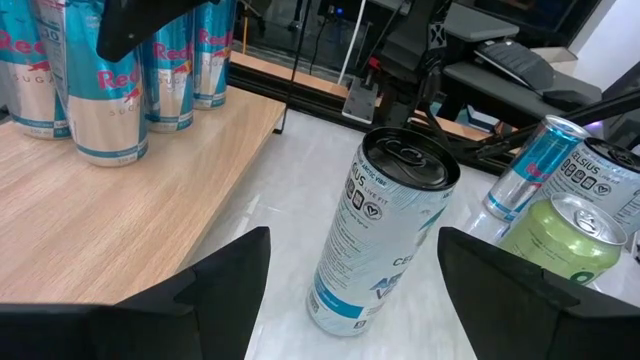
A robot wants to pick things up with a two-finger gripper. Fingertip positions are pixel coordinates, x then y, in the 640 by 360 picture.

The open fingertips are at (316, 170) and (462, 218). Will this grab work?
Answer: Yes

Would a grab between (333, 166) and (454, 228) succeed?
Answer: Yes

